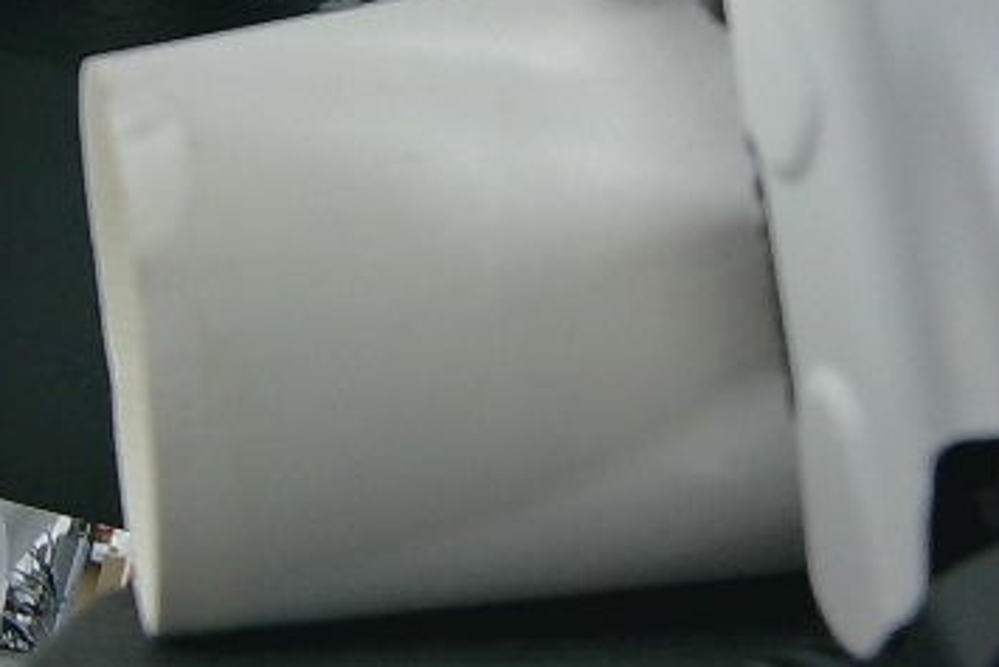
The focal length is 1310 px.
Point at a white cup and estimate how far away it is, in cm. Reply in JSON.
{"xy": [443, 325], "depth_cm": 10.0}
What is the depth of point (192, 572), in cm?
10.0
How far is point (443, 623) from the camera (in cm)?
10.0
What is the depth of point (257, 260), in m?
0.100
